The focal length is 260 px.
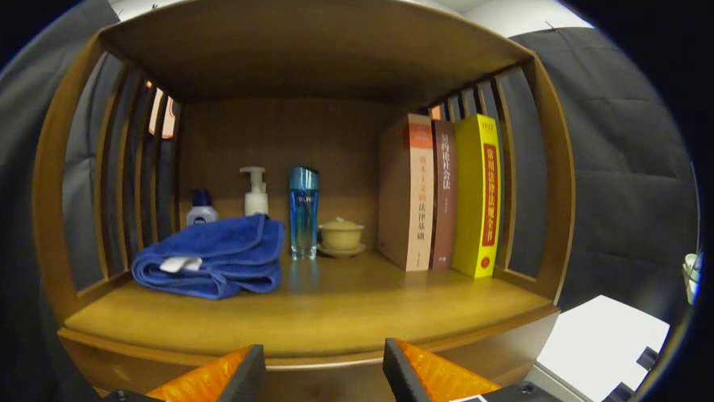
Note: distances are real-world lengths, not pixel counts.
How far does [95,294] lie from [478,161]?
0.55m

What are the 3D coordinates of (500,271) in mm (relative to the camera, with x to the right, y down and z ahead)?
(223, 110, 344)

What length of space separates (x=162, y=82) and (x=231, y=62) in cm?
14.0

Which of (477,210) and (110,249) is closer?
(110,249)

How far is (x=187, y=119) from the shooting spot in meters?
0.45

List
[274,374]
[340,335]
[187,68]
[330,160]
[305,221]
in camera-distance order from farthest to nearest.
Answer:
[330,160] > [305,221] > [187,68] > [340,335] > [274,374]

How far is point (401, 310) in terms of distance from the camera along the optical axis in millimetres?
239

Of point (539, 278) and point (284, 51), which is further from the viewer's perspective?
point (284, 51)

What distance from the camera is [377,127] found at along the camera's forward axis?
0.57 metres

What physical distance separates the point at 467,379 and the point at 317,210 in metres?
0.43

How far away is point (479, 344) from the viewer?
7.19 inches

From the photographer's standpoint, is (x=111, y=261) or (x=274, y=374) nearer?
(x=274, y=374)

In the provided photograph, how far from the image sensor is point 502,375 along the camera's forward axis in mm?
194

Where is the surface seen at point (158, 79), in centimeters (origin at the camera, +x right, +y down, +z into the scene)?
(-31.8, -26.5, 30.7)

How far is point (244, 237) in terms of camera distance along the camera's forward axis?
297 mm

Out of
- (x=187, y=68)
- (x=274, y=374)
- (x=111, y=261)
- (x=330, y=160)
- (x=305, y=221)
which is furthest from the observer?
(x=330, y=160)

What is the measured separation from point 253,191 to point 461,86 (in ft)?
1.54

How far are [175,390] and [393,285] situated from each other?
0.29 metres

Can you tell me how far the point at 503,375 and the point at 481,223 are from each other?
237mm

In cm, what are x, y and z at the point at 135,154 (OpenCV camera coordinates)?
(-32.0, -10.0, 28.5)

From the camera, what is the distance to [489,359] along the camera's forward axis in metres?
0.19

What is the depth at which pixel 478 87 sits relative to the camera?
399 mm

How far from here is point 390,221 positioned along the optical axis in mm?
472
